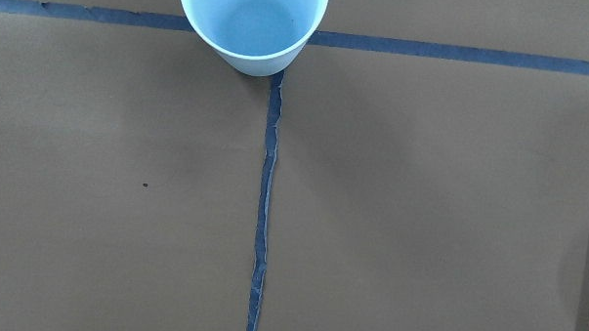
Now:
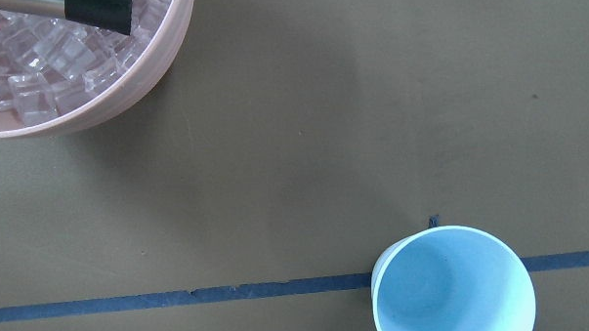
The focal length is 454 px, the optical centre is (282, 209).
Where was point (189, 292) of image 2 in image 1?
[40, 3]
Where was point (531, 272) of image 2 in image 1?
[367, 52]
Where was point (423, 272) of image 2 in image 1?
[268, 28]
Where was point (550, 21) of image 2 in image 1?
out of view
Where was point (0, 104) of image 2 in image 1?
out of view
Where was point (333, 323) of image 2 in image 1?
[176, 61]
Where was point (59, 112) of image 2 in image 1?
out of view
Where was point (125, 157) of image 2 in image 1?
out of view
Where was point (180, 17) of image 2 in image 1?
out of view
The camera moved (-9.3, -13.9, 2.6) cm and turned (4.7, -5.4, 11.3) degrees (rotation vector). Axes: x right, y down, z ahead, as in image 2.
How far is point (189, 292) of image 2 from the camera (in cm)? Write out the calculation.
In image 1: (40, 3)
Lens distortion: small
With the camera's turn undone = (40, 3) rotated by (-4.7, 5.4, -11.3) degrees = (69, 97)
Disparity in y = 97 - 292 = -195 px
Pixels from centre = 97 - 209 = -112 px
Depth = (focal length * move down - pixels from centre * move ahead) / disparity = (454 * (-13.9) - (-112) * 2.6) / (-195) = (-6310.6 - (-291.2)) / (-195) = -6019.4 / (-195) = 30.9 cm
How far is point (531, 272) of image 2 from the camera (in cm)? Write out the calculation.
In image 1: (367, 52)
Lens distortion: small
With the camera's turn undone = (367, 52) rotated by (-4.7, 5.4, -11.3) degrees = (380, 72)
Disparity in y = 72 - 272 = -200 px
Pixels from centre = 72 - 209 = -137 px
Depth = (focal length * move down - pixels from centre * move ahead) / disparity = (454 * (-13.9) - (-137) * 2.6) / (-200) = (-6310.6 - (-356.2)) / (-200) = -5954.4 / (-200) = 29.8 cm
